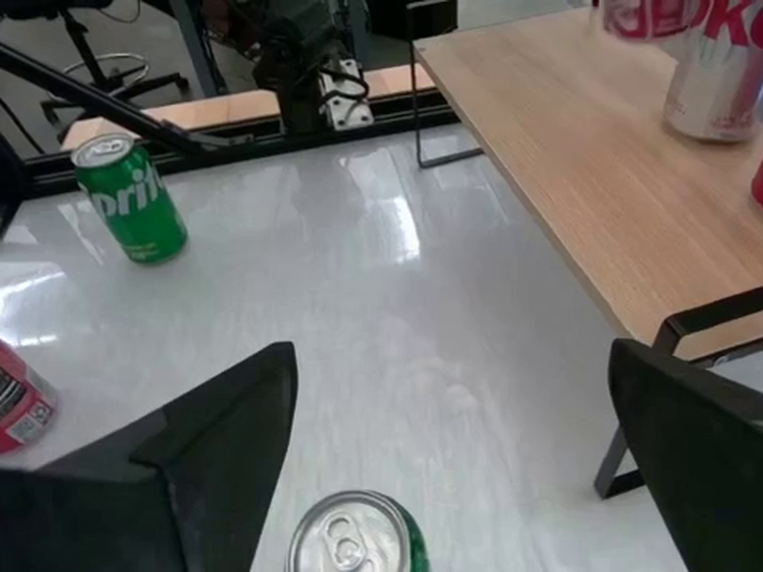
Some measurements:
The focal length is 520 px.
1. Does moving the silver can at x=746, y=37 to where the green can at x=116, y=175 is mean moving it farther from the camera or closer to the camera?
farther
2. Looking at the picture, would you say the green can at x=116, y=175 is left or right of the silver can at x=746, y=37?
left
3. vertically in the picture, does the silver can at x=746, y=37 go down or up to reach the green can at x=116, y=175?
down
4. At a 6 inches opening, is the green can at x=116, y=175 too wide for the gripper fingers?
no
